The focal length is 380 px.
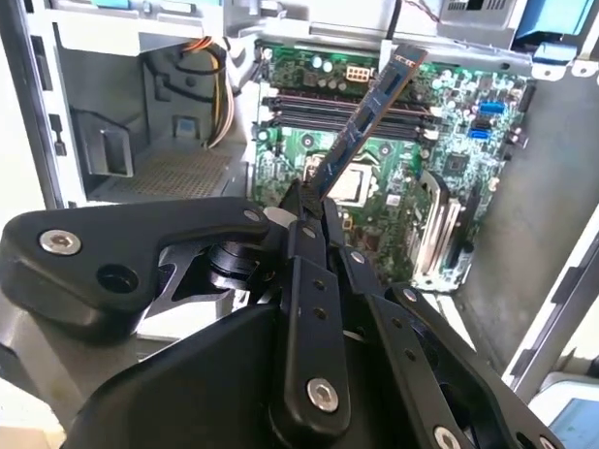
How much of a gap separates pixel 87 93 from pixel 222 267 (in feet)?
0.635

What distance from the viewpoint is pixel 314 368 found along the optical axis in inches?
2.64

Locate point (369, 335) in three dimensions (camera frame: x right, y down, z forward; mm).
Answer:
(16, 26, 89)

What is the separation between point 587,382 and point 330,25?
1.763 ft

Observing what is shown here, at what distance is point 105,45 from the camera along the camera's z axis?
0.198 meters

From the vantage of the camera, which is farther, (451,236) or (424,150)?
(451,236)

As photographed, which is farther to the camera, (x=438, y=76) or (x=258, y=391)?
(x=438, y=76)

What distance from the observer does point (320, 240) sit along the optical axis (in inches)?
4.70

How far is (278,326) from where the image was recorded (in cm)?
8.1

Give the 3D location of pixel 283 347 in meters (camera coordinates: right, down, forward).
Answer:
(-0.003, 0.023, 0.071)

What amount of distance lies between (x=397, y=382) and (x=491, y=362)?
0.348 meters

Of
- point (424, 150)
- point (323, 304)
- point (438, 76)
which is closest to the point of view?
point (323, 304)

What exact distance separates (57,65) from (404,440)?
9.13 inches

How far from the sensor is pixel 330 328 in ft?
0.259

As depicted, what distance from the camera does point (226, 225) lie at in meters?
0.099

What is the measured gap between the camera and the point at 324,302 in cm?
8.6

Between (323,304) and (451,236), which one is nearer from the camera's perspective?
(323,304)

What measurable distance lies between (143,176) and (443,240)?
298 mm

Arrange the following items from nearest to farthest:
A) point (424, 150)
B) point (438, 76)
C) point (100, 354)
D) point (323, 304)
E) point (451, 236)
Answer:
point (100, 354)
point (323, 304)
point (438, 76)
point (424, 150)
point (451, 236)

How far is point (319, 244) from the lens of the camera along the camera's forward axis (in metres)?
0.116

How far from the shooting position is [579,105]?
0.284 meters

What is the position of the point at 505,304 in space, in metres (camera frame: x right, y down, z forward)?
(0.193, 0.076, 0.358)

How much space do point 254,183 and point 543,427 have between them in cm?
34.1
